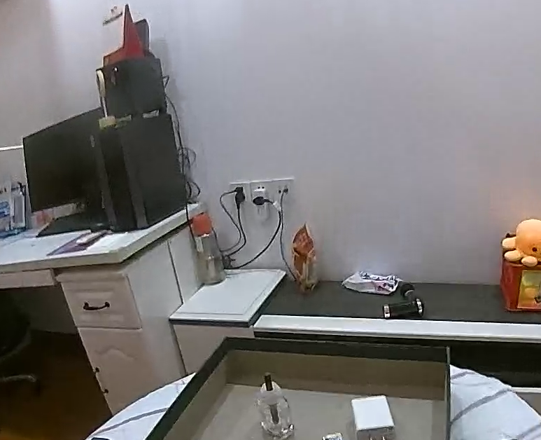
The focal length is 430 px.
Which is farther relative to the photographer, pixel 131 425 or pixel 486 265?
pixel 486 265

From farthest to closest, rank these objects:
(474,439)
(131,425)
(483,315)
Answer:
(483,315)
(131,425)
(474,439)

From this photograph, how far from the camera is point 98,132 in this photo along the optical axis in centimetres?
135.6

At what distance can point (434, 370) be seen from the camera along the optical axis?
0.445m

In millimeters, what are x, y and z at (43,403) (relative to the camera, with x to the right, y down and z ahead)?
(-1087, 787, 1684)

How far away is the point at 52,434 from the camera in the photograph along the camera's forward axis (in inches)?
57.85

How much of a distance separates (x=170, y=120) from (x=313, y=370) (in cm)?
126.2

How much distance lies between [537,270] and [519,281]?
66 millimetres

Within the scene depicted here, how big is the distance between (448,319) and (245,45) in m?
1.152

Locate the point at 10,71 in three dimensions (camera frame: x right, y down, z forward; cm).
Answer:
(-135.1, -86.3, 189.0)

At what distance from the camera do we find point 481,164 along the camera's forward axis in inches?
51.81

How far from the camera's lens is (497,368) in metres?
1.085

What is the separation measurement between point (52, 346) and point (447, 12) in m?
2.498

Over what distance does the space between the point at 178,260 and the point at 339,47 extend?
915 millimetres

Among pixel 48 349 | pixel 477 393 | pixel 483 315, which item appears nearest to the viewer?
pixel 477 393

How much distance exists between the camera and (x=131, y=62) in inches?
53.52

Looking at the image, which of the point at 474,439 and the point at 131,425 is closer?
the point at 474,439

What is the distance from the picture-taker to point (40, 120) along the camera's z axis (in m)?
1.891

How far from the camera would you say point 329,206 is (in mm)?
1531

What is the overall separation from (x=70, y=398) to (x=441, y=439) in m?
1.823

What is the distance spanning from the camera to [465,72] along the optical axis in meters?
1.260

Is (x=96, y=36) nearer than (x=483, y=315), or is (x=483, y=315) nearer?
(x=483, y=315)

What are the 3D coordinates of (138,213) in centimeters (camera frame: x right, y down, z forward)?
(-44.0, -3.5, 140.5)
